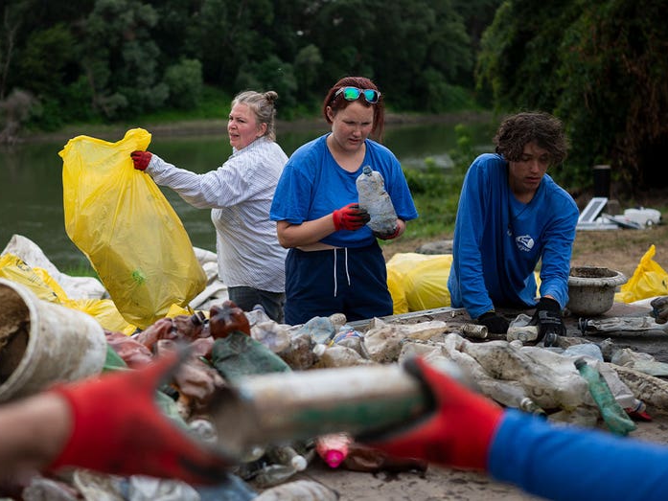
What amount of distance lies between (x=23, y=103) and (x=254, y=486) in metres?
29.5

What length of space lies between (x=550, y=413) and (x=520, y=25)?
37.5ft

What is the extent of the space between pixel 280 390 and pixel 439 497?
3.25 ft

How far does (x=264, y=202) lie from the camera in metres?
3.86

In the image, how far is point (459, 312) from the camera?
364 centimetres

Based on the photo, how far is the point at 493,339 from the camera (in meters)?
3.18

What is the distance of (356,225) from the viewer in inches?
120

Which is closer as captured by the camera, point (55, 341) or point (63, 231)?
point (55, 341)

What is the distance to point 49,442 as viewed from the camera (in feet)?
3.41

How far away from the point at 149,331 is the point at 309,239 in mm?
799

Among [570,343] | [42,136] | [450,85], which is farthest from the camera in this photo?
[450,85]

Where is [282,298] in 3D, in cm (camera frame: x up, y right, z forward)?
(-23, -25, 397)

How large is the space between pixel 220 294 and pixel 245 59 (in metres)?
32.7

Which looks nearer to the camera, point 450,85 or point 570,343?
point 570,343

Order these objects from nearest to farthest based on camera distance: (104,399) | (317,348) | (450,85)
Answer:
(104,399)
(317,348)
(450,85)

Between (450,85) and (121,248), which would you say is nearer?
(121,248)

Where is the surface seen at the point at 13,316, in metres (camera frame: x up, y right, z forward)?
(-0.17, -0.84, 2.11)

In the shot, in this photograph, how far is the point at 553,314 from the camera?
3165 millimetres

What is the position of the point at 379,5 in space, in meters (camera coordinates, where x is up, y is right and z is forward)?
(13.29, 2.44, 44.18)

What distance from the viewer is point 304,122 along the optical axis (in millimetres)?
34634

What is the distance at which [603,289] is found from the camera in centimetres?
361

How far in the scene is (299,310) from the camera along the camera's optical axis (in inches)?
132

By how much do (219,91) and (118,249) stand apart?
33321 millimetres
